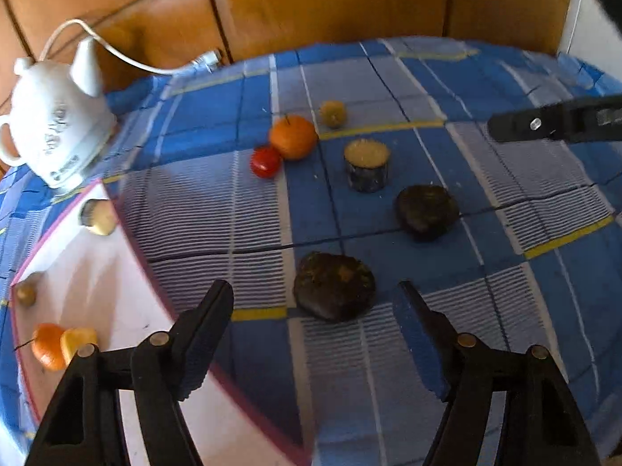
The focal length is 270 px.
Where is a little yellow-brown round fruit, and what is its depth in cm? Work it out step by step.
Pixel: (332, 110)
Opposite edges: (319, 114), (347, 114)
Apparent size = 347 - 319 = 28 px
Physical size ≈ 2.6 cm
Distance from the camera = focal length · physical size / apparent size = 270 · 2.6 / 28 = 25.1 cm
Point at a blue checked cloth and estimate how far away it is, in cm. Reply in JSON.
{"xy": [512, 290], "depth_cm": 14.7}
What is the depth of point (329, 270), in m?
0.149
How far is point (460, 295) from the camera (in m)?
0.154
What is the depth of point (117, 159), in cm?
26.8
